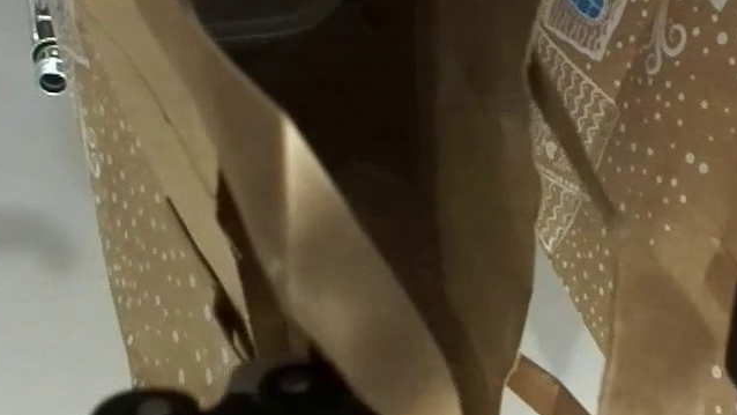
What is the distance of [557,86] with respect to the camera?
45.9 cm

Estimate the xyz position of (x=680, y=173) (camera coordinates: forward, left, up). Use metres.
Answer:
(0.372, -0.139, 0.015)

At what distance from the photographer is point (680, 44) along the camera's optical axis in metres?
0.37

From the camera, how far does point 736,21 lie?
340mm

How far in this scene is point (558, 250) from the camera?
48.5cm

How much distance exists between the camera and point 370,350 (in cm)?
13.9

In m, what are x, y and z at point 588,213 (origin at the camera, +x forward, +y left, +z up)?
(0.451, -0.118, -0.003)

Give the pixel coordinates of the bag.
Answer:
[148,284]

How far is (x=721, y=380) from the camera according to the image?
0.35 m

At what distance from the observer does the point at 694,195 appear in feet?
1.20

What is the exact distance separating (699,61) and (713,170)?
47 millimetres

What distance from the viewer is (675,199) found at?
376 millimetres
